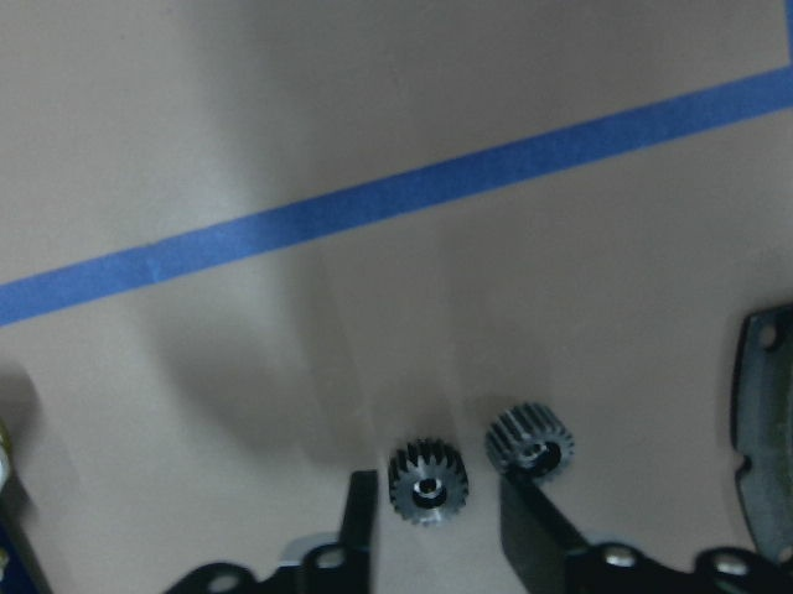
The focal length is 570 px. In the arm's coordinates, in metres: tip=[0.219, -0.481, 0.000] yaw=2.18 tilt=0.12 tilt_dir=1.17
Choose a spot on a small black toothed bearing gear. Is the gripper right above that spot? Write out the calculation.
Small black toothed bearing gear: pixel (428, 479)
Spot straight below the gripper: (444, 505)
Offset right in the image ≈ -0.005 m
Offset up in the image ≈ 0.009 m
Image right, in the arm's axes = (cos(yaw), sin(yaw)) = (cos(2.18), sin(2.18)) = (-0.572, 0.820)
Image up, in the arm's axes = (-sin(yaw), cos(yaw)) = (-0.820, -0.572)
Move = offset right · image right + offset up · image up = -0.005 · (-0.572, 0.820) + 0.009 · (-0.820, -0.572) = (-0.005, -0.009) m
Goal = tip + move = (0.219, -0.481) + (-0.005, -0.009) = (0.214, -0.490) m
Length of the move = √((-0.005)² + (-0.009)²) = 0.010 m
Lined up (within 0.02 m)? 0.010 < 0.02, so yes
